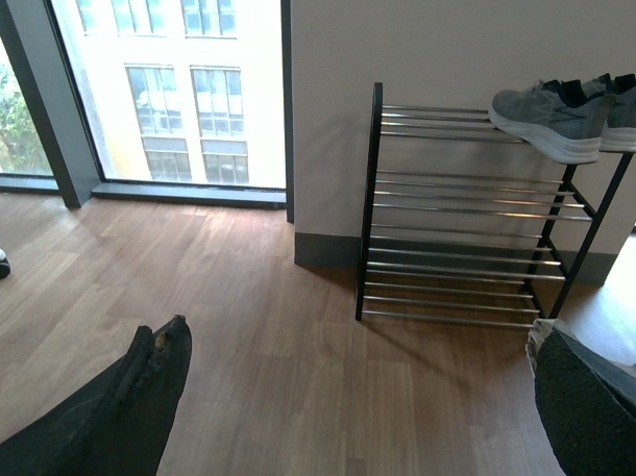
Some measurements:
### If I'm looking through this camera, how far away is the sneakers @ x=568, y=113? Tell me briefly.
Depth: 61.0 centimeters.

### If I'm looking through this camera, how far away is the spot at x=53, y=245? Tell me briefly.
Depth: 129.3 centimeters.

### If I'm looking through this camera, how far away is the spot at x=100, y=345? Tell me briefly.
Depth: 93.5 centimeters.

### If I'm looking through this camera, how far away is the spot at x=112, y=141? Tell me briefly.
Depth: 154.4 centimeters.

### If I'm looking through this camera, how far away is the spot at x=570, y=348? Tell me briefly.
Depth: 8.5 centimeters.

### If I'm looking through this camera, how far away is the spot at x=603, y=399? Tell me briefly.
Depth: 7.5 centimeters.

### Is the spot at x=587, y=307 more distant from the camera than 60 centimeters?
Yes.

